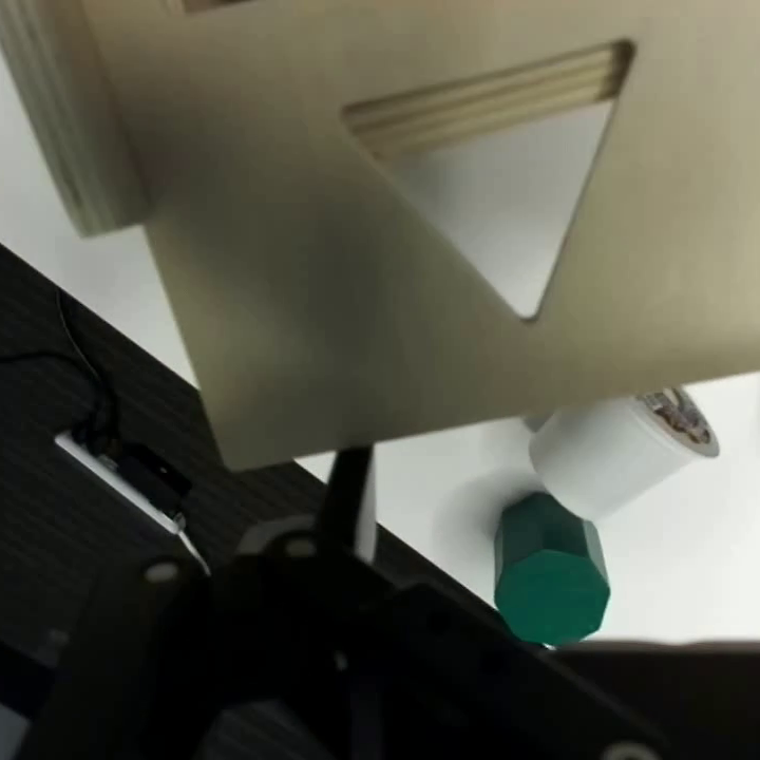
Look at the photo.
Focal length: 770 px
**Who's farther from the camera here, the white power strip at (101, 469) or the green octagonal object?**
The white power strip.

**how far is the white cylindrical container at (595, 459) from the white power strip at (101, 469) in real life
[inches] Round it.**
Roughly 44 inches.

